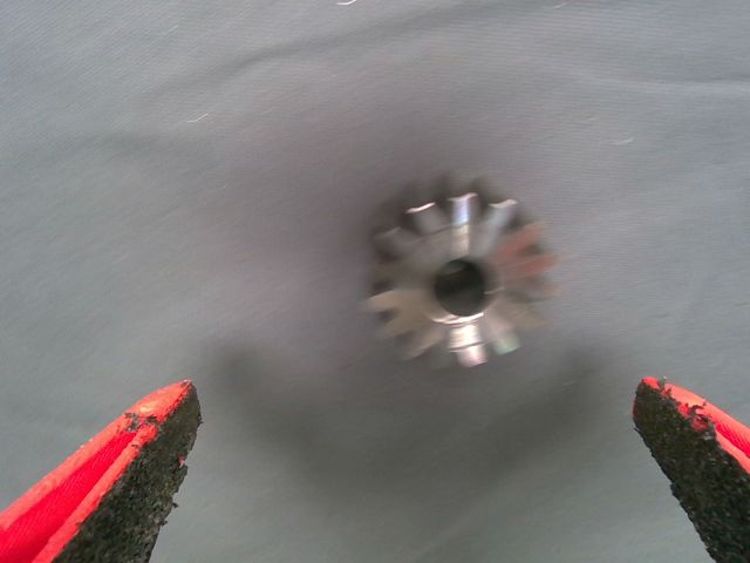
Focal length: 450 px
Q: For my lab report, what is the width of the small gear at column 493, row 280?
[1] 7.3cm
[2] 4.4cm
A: 2
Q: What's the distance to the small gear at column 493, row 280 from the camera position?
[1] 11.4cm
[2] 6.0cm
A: 1
